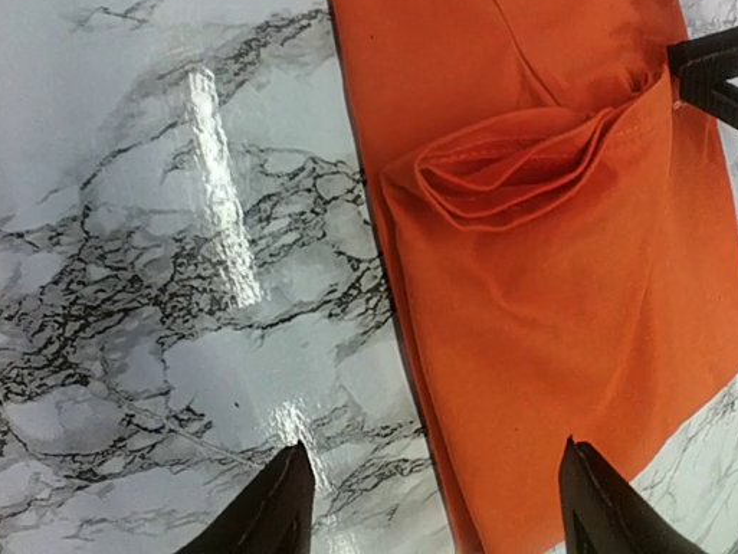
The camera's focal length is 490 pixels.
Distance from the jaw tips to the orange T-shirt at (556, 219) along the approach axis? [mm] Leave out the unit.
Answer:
95
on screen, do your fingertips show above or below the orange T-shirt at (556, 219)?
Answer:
below
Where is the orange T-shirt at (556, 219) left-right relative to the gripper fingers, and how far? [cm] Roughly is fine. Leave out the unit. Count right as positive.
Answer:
+4
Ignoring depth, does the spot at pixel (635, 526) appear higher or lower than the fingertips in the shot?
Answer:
lower
